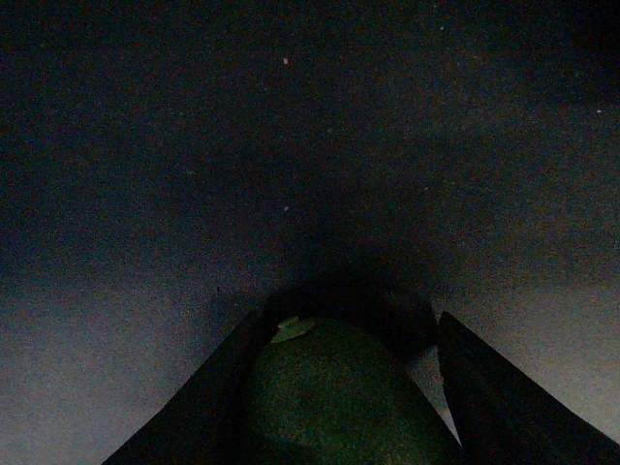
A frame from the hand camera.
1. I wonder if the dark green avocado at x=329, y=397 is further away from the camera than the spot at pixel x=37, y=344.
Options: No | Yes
No
